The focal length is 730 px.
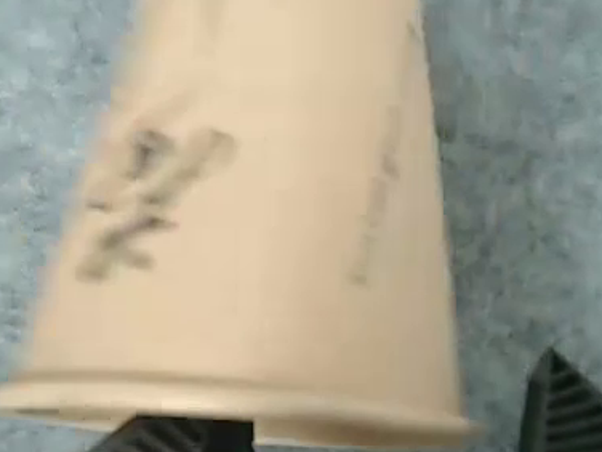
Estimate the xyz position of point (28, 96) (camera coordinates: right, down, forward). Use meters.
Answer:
(-0.053, -0.025, 0.143)

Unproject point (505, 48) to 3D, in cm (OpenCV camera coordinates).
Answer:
(3.9, -3.3, 13.8)

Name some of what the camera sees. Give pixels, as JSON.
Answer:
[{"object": "cup", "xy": [252, 162]}]

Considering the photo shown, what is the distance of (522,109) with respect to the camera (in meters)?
0.14

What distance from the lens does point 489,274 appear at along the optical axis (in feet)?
0.45

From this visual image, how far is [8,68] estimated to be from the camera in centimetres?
14.3

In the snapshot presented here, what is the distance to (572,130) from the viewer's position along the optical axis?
0.453 ft

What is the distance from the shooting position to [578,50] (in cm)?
13.9

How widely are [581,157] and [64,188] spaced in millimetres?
99

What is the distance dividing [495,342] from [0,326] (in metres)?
0.09

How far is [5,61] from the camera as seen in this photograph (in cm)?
14.3

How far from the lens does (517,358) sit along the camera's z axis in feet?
0.45

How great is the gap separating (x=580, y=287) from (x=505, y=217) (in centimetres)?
2.0

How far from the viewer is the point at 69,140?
0.470 ft

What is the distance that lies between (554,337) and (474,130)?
42 mm
